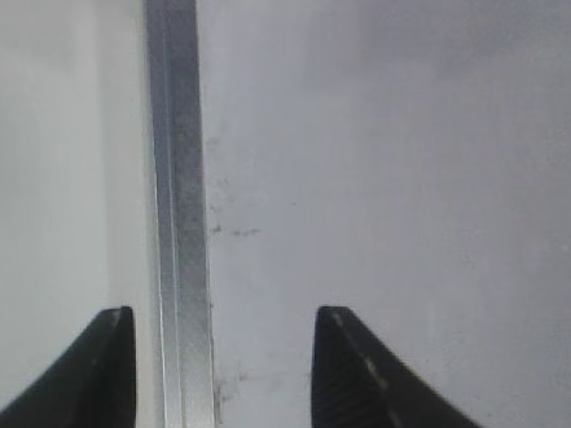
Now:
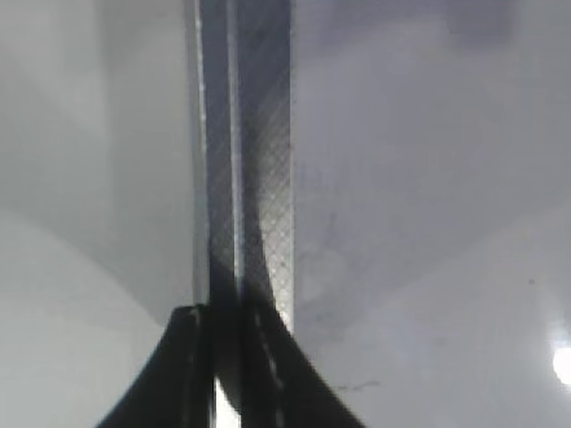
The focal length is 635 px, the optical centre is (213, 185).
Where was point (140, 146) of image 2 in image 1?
[115, 65]
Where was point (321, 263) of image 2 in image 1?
[215, 135]
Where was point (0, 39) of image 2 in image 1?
[47, 4]
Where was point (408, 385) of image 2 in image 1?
[272, 222]
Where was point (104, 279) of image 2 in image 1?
[91, 143]
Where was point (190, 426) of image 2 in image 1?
on the gripper
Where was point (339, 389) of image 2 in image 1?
[230, 221]
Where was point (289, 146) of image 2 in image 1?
[195, 65]
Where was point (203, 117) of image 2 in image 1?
[149, 47]
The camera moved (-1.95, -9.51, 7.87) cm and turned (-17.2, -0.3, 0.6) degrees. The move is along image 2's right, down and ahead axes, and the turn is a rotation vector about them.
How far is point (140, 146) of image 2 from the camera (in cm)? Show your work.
In image 1: (115, 65)
Lens distortion: small
With the camera's turn undone = (115, 65) rotated by (17.2, 0.3, -0.6) degrees = (105, -150)
Disparity in y = -150 - 146 = -296 px
Pixels from centre = -150 - 185 = -335 px
Depth = (focal length * move down - pixels from centre * move ahead) / disparity = (635 * (-9.51) - (-335) * 7.87) / (-296) = (-6038.85 - (-2636.45)) / (-296) = -3402.4 / (-296) = 11.5 cm
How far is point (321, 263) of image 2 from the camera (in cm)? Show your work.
In image 1: (215, 135)
Lens distortion: small
With the camera's turn undone = (215, 135) rotated by (17.2, 0.3, -0.6) degrees = (217, -68)
Disparity in y = -68 - 263 = -331 px
Pixels from centre = -68 - 185 = -253 px
Depth = (focal length * move down - pixels from centre * move ahead) / disparity = (635 * (-9.51) - (-253) * 7.87) / (-331) = (-6038.85 - (-1991.11)) / (-331) = -4047.74 / (-331) = 12.2 cm
